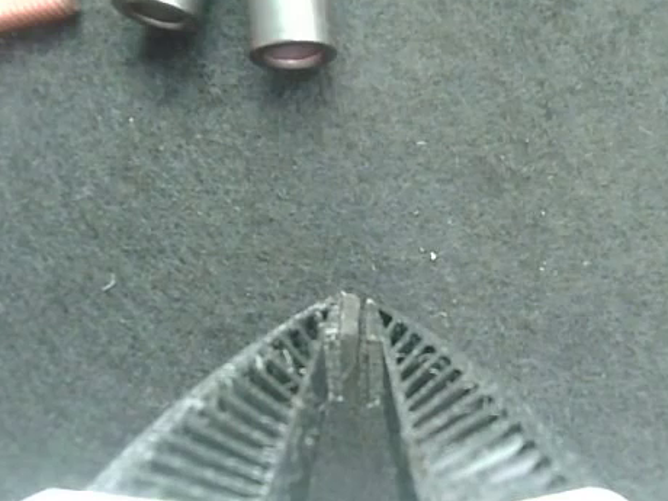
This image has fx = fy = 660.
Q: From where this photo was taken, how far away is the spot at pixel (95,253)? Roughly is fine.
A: About 16 centimeters.
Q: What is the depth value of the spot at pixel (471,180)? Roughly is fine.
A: Estimated at 15 centimeters.
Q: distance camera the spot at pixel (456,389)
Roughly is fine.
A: I'd say 10 centimeters.
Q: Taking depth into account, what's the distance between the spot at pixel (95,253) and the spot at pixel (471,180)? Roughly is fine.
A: 9 centimeters
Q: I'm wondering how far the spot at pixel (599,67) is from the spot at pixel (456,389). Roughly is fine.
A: Straight line: 9 centimeters.
